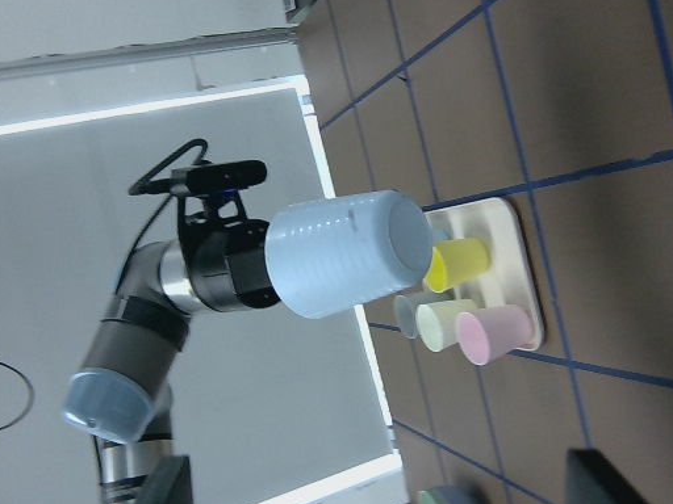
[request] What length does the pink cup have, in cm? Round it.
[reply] 10cm.
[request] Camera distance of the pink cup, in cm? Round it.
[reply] 82cm.
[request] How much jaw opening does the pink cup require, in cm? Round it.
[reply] 6cm.
